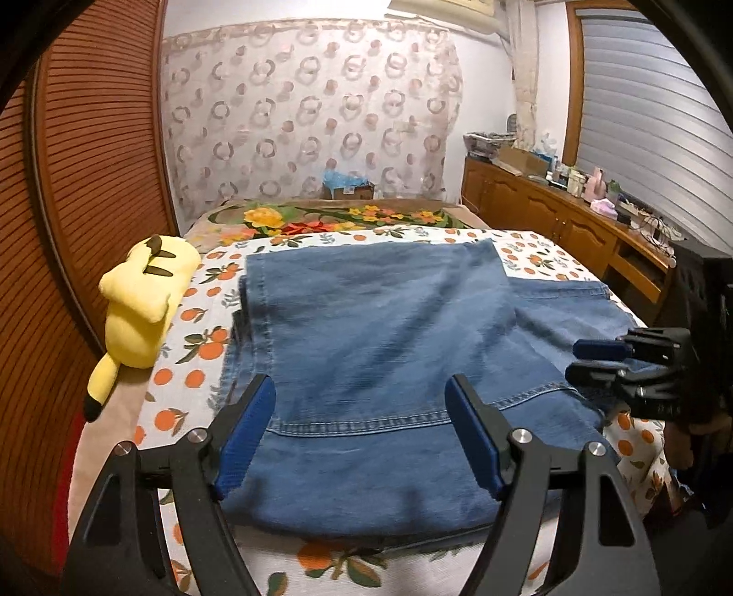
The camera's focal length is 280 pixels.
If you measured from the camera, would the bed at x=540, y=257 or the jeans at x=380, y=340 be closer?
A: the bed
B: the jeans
B
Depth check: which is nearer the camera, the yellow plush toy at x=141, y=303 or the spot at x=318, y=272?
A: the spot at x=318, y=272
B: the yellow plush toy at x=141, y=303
A
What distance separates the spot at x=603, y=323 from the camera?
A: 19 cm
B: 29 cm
B
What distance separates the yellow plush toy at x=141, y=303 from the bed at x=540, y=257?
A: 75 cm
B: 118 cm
A
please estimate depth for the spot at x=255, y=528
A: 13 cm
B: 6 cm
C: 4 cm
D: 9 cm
A
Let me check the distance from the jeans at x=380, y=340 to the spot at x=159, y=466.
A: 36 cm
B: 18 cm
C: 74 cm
B
